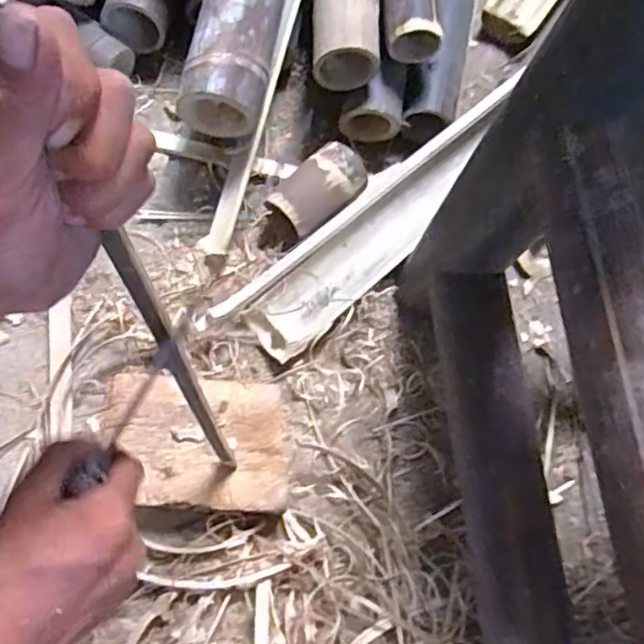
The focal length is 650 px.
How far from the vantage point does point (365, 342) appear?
663 mm

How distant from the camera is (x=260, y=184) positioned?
27.99 inches

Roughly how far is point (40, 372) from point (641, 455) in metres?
0.512

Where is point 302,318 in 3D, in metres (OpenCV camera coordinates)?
(-0.022, -0.005, 0.654)

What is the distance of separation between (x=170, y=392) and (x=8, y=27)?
1.457 feet

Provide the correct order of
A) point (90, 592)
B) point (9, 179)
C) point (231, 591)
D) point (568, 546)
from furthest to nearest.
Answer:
point (568, 546), point (231, 591), point (90, 592), point (9, 179)

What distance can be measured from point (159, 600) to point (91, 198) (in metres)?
0.441

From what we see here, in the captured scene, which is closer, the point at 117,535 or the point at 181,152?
the point at 117,535

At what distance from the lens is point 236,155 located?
67.4 cm

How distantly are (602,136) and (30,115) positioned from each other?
286mm

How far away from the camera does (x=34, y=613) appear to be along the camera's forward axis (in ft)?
1.016

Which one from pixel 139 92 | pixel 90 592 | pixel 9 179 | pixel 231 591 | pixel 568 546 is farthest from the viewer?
pixel 139 92

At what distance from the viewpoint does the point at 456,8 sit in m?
0.787

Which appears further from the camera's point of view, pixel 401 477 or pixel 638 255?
pixel 401 477

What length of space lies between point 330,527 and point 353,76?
1.456ft

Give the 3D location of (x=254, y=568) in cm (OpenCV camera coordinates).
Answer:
(-6.2, 21.7, 60.0)

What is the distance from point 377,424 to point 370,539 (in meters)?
0.103

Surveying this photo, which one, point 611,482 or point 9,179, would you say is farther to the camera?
point 611,482

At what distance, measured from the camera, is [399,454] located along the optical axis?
64.8 cm

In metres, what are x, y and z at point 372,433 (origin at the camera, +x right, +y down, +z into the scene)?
(0.045, 0.105, 0.650)

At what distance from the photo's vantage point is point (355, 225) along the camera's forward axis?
2.238ft

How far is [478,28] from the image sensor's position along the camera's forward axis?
0.807 m

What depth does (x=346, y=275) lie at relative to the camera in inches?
26.76
